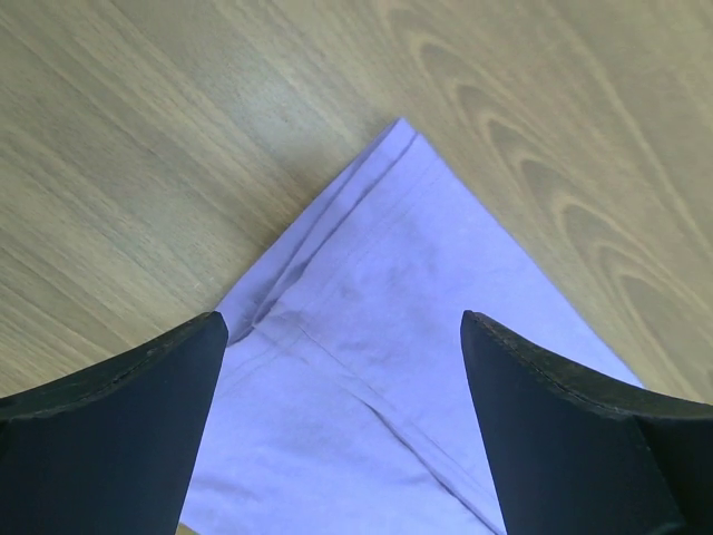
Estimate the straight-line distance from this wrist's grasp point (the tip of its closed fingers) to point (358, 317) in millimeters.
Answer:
83

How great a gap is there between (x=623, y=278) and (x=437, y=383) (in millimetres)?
124

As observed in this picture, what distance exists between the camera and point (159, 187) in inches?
8.09

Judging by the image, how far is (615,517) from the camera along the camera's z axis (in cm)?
6.8

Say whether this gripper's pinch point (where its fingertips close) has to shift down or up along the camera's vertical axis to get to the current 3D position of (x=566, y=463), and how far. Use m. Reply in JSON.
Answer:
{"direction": "down", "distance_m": 0.018}

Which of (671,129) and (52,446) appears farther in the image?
(671,129)

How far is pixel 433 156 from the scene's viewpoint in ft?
0.700

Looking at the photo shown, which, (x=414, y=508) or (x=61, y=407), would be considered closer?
(x=61, y=407)

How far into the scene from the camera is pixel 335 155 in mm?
213

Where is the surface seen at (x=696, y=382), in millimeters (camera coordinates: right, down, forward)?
(213, 69, 272)

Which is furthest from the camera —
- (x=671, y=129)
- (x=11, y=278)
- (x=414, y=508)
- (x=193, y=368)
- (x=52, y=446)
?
(x=414, y=508)

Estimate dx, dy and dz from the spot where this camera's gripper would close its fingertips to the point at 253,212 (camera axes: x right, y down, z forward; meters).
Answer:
(-0.046, -0.046, 0.064)

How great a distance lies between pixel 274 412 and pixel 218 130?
0.486 feet

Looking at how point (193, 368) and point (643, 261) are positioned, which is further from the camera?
point (643, 261)

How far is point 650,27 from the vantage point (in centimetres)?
22.0

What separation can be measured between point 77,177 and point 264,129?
8.9 centimetres

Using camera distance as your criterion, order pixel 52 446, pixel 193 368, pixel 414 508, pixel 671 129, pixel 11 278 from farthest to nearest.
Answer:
pixel 414 508 → pixel 671 129 → pixel 11 278 → pixel 193 368 → pixel 52 446

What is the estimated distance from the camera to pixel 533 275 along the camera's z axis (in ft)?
0.789

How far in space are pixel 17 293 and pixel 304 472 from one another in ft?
0.570

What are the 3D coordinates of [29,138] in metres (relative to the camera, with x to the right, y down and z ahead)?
(-0.148, -0.061, 0.194)

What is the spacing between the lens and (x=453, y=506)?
26.7 centimetres

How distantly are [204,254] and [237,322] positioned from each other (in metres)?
0.039

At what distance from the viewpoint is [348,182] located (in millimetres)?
215

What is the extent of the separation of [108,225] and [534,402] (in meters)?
0.200

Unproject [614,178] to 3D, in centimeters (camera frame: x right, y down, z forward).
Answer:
(13.9, -5.2, 23.5)

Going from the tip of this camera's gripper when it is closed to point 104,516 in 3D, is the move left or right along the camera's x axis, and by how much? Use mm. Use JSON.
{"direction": "left", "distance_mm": 43}

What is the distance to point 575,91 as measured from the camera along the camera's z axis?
222 mm
